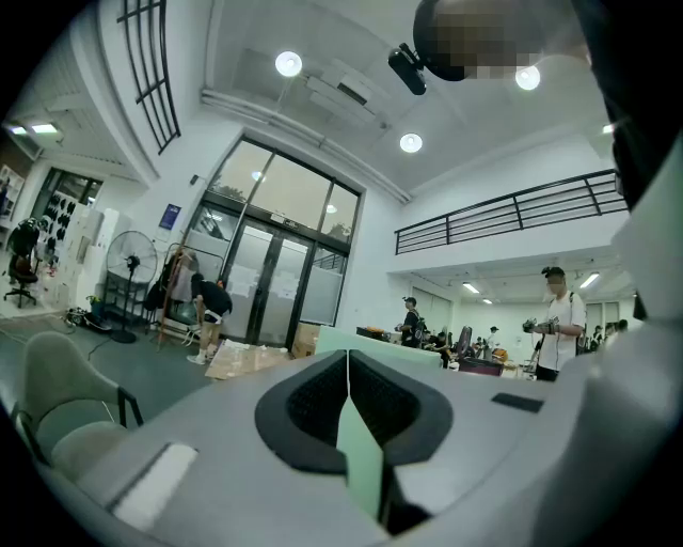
how far away is the point at 342,185 from the camera in this shot
No need to be exact.
3.9 m

Give me the depth of the point at 465,264. No need to be exact.
2.5 m

Which has more distance from the camera: the point at 327,202 or the point at 253,363?
The point at 327,202

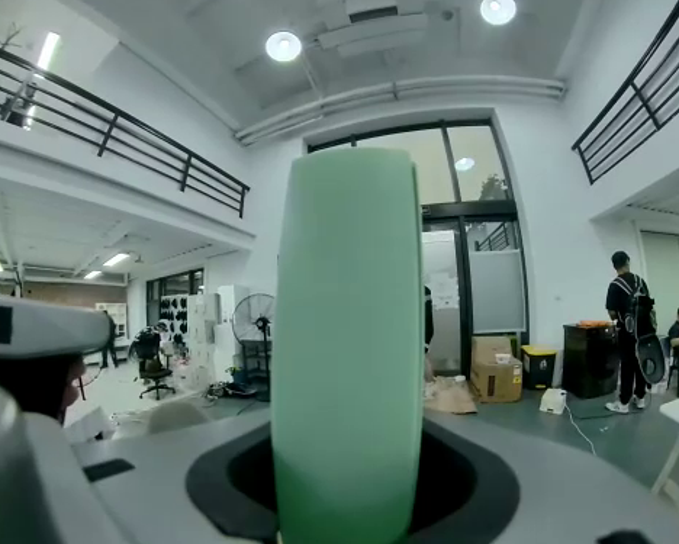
how far away is the point at 533,196 from the camera in this shot
No need to be exact.
2.3 m

Give me the depth of the point at 269,126. No need to be exact.
3.7 m

Which has more distance from the camera: the point at 324,192 or the point at 485,205?
The point at 485,205

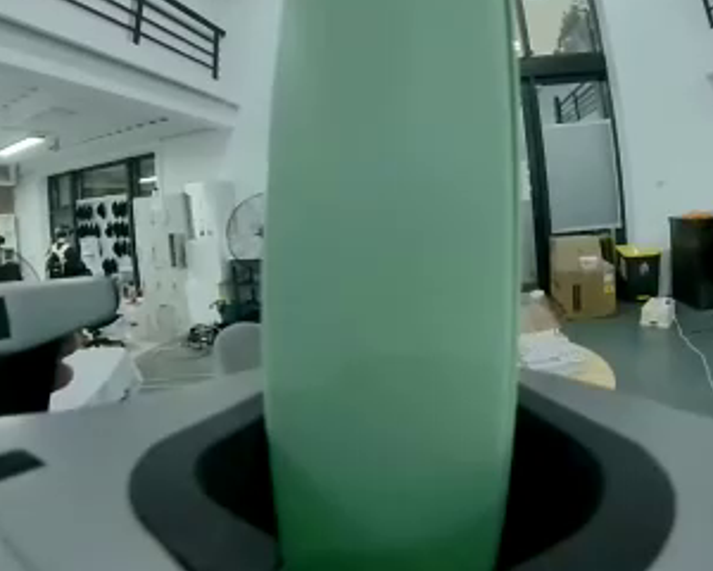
how far away is the point at 557,158 from the camera in this shot
No need to be exact.
3.2 m

Give me the depth of the point at 638,186. No need to be exact.
2.7 m

Which has more distance from the camera: the point at 409,22 or the point at 215,329?
The point at 215,329

